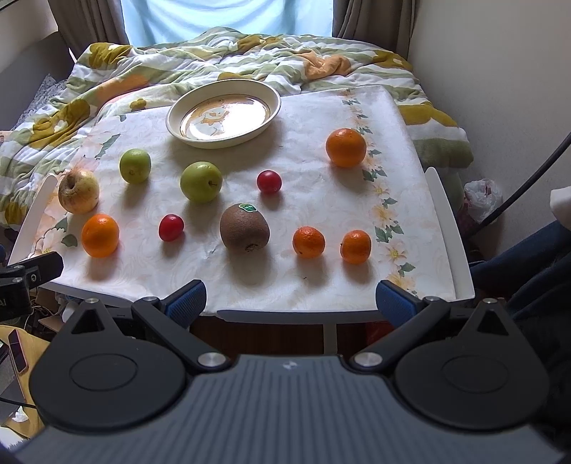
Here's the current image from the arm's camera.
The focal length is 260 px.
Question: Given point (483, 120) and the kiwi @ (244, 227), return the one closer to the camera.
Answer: The kiwi @ (244, 227)

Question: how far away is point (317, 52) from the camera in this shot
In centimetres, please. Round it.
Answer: 99 centimetres

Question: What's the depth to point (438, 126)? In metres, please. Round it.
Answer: 0.56 metres

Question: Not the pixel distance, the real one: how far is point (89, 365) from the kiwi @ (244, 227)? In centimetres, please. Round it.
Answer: 23 centimetres

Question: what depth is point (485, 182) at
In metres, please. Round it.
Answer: 0.68 metres

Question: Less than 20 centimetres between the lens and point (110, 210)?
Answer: Nope

